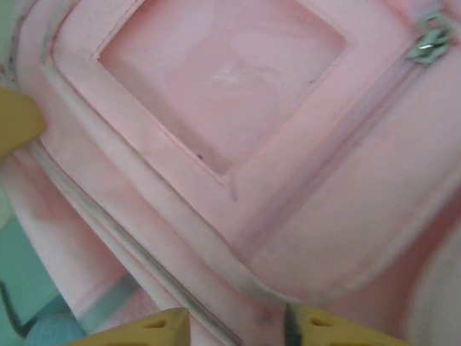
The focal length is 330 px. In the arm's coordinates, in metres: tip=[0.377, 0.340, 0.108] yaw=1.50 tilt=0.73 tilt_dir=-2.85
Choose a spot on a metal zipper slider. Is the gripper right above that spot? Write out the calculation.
Metal zipper slider: pixel (431, 46)
Spot straight below the gripper: (256, 313)
Error right in the image ≈ 0.061 m
Error up in the image ≈ 0.087 m
Image right, in the arm's axes = (cos(yaw), sin(yaw)) = (cos(1.50), sin(1.50)) = (0.071, 0.997)
Image up, in the arm's axes = (-sin(yaw), cos(yaw)) = (-0.997, 0.071)
Move = error right × image right + error up × image up = 0.061 × (0.071, 0.997) + 0.087 × (-0.997, 0.071) = (-0.082, 0.067) m
Target = tip + move = (0.377, 0.340) + (-0.082, 0.067) = (0.295, 0.407) m
Distance to move = √((-0.082)² + 0.067²) = 0.106 m
Lined up (within 0.02 m)? 0.106 ≥ 0.02, so no
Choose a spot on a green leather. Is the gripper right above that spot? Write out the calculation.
Green leather: pixel (6, 270)
Spot straight below the gripper: (256, 313)
Error right in the image ≈ -0.186 m
Error up in the image ≈ 0.014 m
Image right, in the arm's axes = (cos(yaw), sin(yaw)) = (cos(1.50), sin(1.50)) = (0.071, 0.997)
Image up, in the arm's axes = (-sin(yaw), cos(yaw)) = (-0.997, 0.071)
Move = error right × image right + error up × image up = -0.186 × (0.071, 0.997) + 0.014 × (-0.997, 0.071) = (-0.027, -0.184) m
Target = tip + move = (0.377, 0.340) + (-0.027, -0.184) = (0.350, 0.156) m
Distance to move = √((-0.027)² + (-0.184)²) = 0.186 m
Lined up (within 0.02 m)? 0.186 ≥ 0.02, so no
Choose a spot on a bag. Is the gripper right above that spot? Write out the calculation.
Bag: pixel (247, 157)
Spot straight below the gripper: (256, 313)
Error right in the image ≈ -0.003 m
Error up in the image ≈ 0.056 m
Image right, in the arm's axes = (cos(yaw), sin(yaw)) = (cos(1.50), sin(1.50)) = (0.071, 0.997)
Image up, in the arm's axes = (-sin(yaw), cos(yaw)) = (-0.997, 0.071)
Move = error right × image right + error up × image up = -0.003 × (0.071, 0.997) + 0.056 × (-0.997, 0.071) = (-0.056, 0.001) m
Target = tip + move = (0.377, 0.340) + (-0.056, 0.001) = (0.321, 0.341) m
Distance to move = √((-0.056)² + 0.001²) = 0.056 m
Lined up (within 0.02 m)? 0.056 ≥ 0.02, so no
